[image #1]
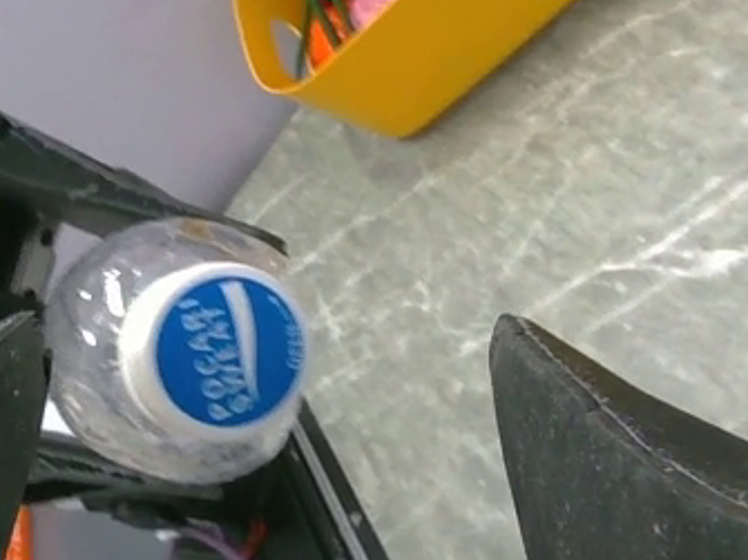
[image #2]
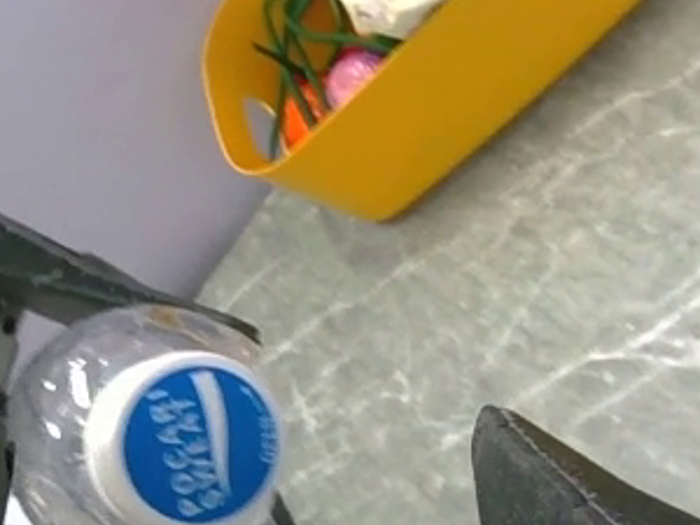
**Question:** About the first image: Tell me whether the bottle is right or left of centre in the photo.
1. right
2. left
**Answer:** 2

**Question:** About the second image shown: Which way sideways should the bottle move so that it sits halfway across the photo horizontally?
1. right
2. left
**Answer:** 1

